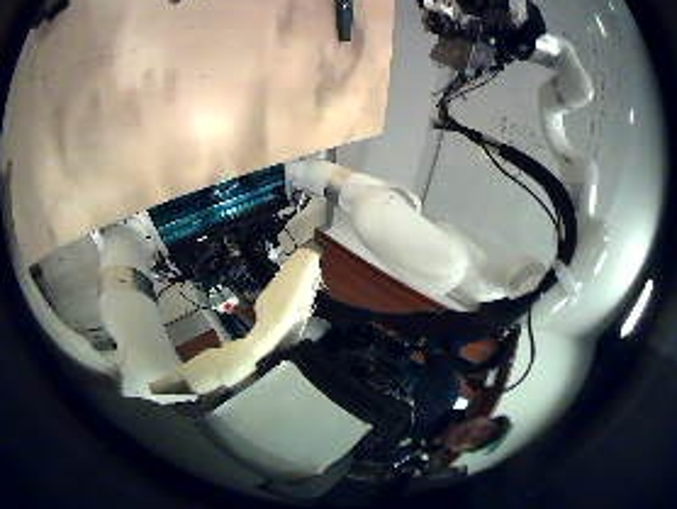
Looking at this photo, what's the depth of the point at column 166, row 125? around 15.0 centimeters
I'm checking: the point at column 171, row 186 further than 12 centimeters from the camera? yes
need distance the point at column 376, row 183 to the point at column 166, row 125 around 37.1 centimeters
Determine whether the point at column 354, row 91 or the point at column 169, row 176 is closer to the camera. the point at column 169, row 176
